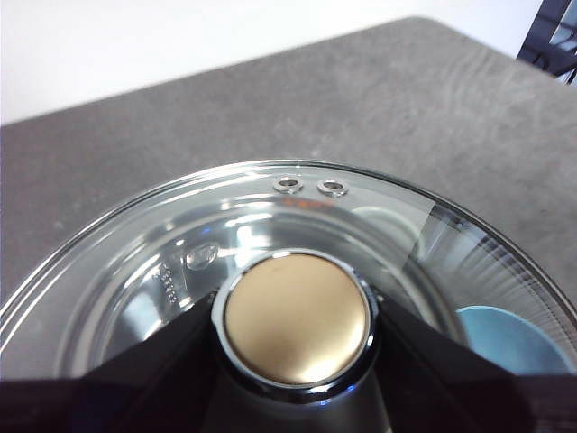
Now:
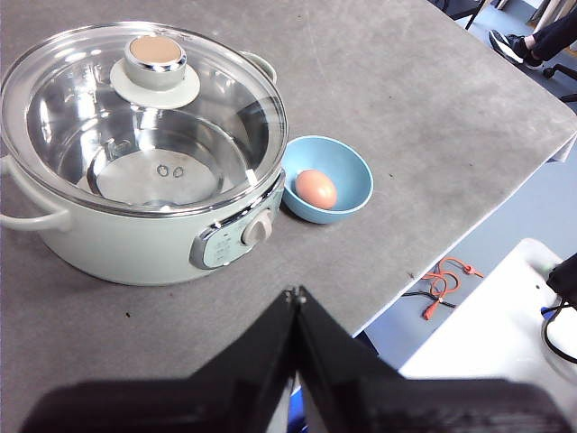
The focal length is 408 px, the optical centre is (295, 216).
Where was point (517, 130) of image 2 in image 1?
out of view
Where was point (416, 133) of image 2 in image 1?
out of view
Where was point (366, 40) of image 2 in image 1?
[492, 136]
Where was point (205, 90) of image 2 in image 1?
hidden
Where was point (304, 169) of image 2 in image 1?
hidden
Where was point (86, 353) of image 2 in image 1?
out of view
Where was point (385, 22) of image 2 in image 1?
[509, 109]
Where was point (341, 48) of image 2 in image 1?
[464, 151]
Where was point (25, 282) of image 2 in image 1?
out of view
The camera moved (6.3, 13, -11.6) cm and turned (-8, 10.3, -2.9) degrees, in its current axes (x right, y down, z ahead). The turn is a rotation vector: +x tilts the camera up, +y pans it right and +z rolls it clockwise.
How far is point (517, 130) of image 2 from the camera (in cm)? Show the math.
In image 1: out of view, so can't triangulate
Estimated depth ≈ 72.6 cm
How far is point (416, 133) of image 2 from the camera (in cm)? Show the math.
In image 1: out of view, so can't triangulate
Estimated depth ≈ 65.2 cm
